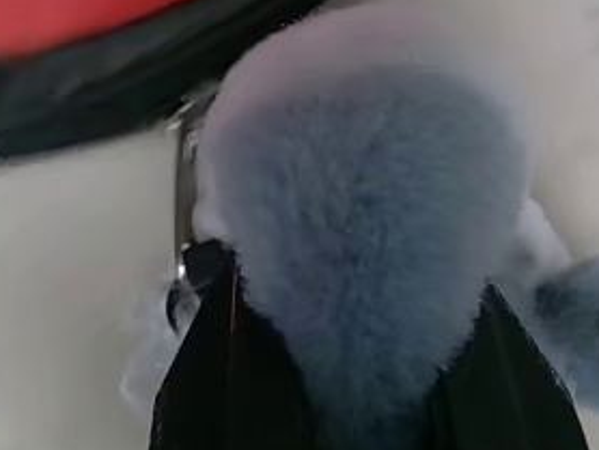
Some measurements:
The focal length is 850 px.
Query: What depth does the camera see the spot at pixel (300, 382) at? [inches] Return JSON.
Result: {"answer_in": 3.8}
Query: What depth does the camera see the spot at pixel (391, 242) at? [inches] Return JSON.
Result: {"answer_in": 4.0}
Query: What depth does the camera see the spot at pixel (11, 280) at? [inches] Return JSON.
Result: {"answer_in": 6.0}
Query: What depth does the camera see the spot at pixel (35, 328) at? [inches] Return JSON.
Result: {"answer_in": 6.1}
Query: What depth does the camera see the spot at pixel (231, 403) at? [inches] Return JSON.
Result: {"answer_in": 3.6}
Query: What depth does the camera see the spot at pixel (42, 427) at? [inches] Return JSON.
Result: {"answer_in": 6.2}
